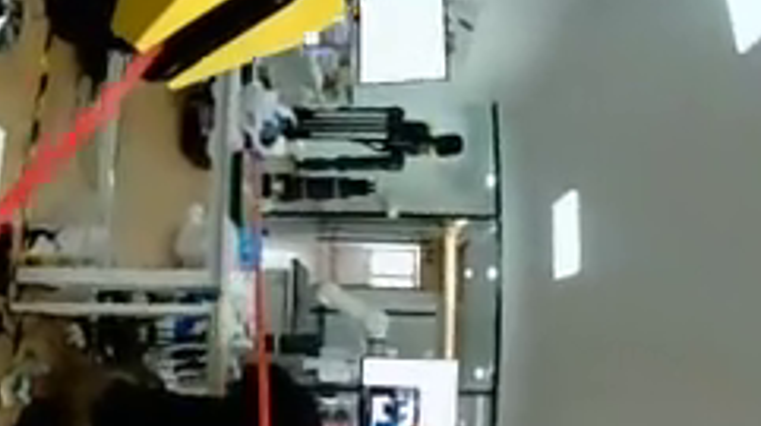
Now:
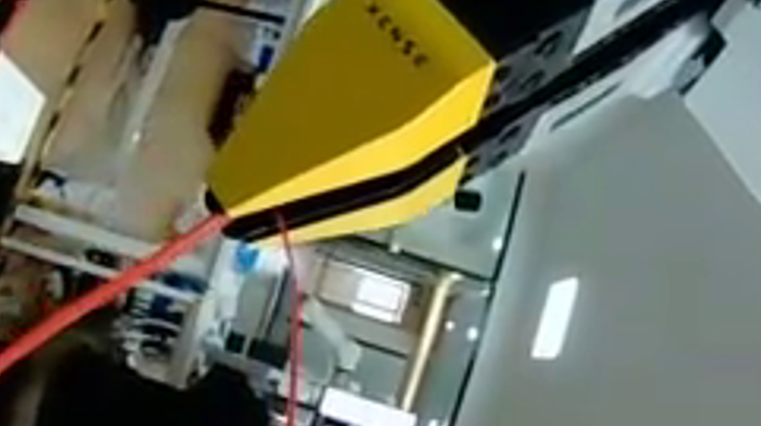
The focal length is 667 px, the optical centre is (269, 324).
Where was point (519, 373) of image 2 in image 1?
[548, 299]
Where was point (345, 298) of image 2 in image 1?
[361, 276]
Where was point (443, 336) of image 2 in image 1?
[465, 284]
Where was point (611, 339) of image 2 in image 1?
[623, 240]
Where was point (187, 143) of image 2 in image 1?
[164, 168]
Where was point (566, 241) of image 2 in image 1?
[554, 159]
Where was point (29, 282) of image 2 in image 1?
[50, 340]
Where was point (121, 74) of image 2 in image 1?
[80, 117]
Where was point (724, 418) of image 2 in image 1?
[753, 278]
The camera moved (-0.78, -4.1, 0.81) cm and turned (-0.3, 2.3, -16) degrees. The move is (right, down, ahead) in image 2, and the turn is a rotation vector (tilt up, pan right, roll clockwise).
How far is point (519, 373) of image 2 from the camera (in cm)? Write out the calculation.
In image 1: (548, 299)
Lens distortion: too large to triangulate
Depth by eye ≈ 513.8 cm
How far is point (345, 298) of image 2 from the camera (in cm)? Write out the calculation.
In image 1: (361, 276)
Lens distortion: small
With the camera's turn undone = (361, 276) rotated by (0.3, -2.3, 16) degrees = (344, 296)
Parallax in y = 296 - 298 = -2 px, too small to triangulate
Depth by eye ≈ 604.2 cm
